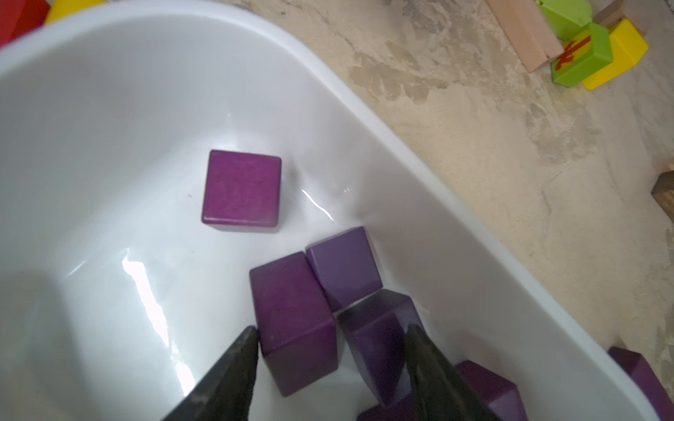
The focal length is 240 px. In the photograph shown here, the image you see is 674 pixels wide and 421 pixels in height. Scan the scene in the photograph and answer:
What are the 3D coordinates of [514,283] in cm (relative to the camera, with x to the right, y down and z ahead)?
(6.1, 2.4, 8.0)

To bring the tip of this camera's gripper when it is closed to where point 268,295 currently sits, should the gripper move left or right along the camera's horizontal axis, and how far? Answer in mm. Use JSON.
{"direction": "left", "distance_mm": 29}

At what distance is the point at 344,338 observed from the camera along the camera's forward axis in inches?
4.81

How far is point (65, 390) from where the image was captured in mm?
92

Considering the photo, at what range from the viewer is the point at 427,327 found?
0.445 feet

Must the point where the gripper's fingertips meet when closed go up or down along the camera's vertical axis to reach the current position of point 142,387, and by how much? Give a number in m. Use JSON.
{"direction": "down", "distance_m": 0.022}

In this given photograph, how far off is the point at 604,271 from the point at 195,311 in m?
0.27

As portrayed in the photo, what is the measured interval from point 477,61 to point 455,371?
20.6cm

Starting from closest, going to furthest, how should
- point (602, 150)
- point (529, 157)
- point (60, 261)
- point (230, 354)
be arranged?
1. point (230, 354)
2. point (60, 261)
3. point (529, 157)
4. point (602, 150)

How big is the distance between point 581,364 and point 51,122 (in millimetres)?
189

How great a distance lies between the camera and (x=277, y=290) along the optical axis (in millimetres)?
105

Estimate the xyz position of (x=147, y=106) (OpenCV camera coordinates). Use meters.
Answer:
(-0.068, -0.035, 0.087)

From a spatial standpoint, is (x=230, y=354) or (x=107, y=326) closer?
(x=230, y=354)

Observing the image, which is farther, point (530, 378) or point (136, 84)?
point (530, 378)

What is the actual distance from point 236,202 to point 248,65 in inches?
1.87

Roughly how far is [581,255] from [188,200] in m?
0.26

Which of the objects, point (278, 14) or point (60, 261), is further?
point (278, 14)

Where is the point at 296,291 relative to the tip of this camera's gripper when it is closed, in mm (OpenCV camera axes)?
(-17, -17, 9)

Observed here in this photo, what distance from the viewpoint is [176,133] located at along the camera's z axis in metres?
0.10

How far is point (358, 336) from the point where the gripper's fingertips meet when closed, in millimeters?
10

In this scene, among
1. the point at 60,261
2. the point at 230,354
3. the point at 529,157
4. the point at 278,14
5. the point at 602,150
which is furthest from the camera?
the point at 602,150

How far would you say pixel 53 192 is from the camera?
0.267ft

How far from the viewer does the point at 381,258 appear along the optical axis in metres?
0.13

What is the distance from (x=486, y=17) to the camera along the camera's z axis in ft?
0.65

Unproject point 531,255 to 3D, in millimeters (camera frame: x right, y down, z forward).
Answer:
(137, 30, 163)

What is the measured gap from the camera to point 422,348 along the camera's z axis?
3.20 inches

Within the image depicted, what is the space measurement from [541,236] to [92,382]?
262mm
